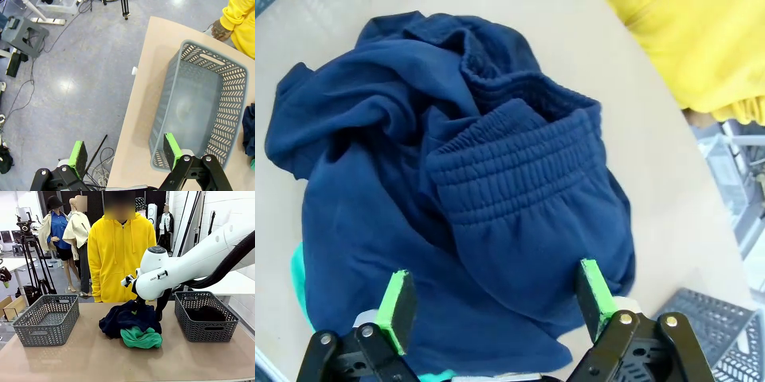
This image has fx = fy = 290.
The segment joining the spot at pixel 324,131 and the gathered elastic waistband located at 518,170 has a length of 0.118m.
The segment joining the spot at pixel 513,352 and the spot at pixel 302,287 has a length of 0.168m.
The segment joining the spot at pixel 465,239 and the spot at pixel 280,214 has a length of 0.226m.
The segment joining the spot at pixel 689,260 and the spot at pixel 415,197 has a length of 0.350m.
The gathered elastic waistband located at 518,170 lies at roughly 0.130m from the camera.
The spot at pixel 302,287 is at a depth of 0.179m.
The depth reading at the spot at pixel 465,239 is 0.131m.
